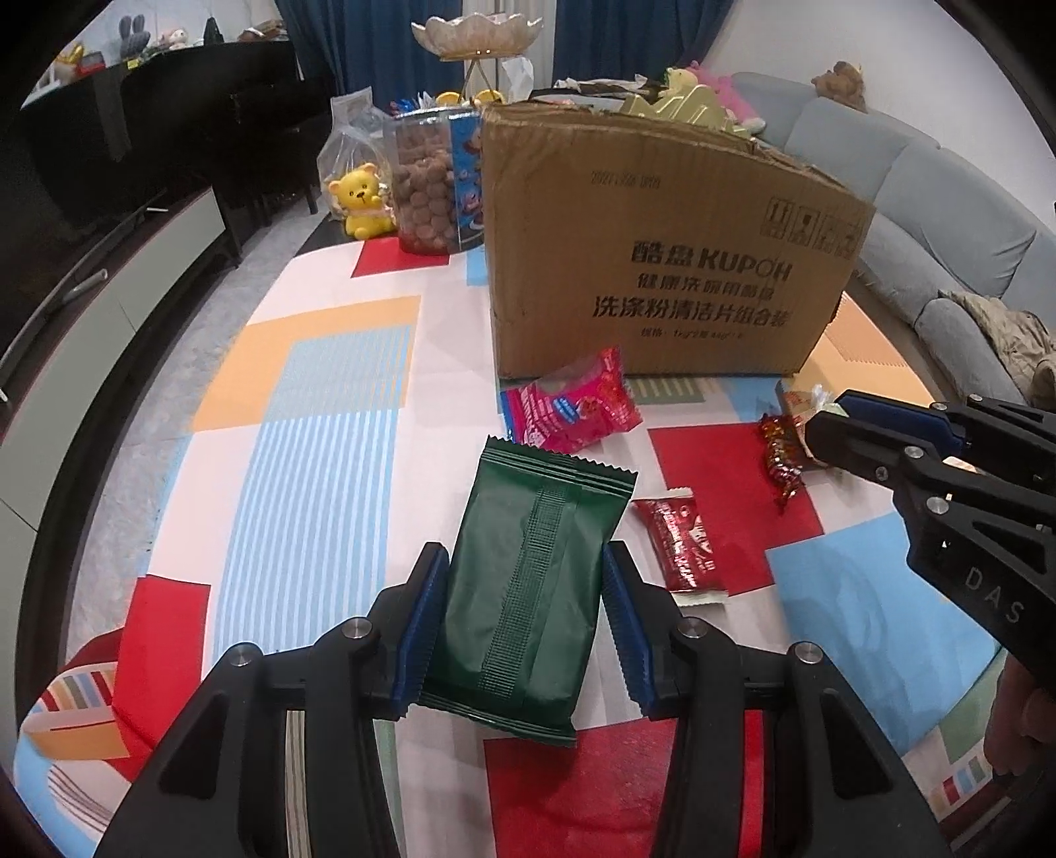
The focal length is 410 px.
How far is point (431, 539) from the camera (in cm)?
18.8
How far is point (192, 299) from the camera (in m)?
1.069
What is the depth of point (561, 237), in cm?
16.8
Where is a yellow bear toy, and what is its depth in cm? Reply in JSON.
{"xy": [360, 200], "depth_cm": 35.2}
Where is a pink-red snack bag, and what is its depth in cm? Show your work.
Pixel: (571, 402)
Edges: (510, 434), (626, 386)
Size in the image = √((626 − 510)² + (434 − 386)²) = 126 px
Physical size ≈ 6.5 cm
Distance from the camera = focal length × physical size ÷ size in the image = 410 × 6.5 ÷ 126 = 21.2 cm
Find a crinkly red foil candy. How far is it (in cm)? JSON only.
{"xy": [782, 455], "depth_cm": 20.1}
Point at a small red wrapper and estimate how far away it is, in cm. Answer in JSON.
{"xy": [680, 543], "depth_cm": 16.8}
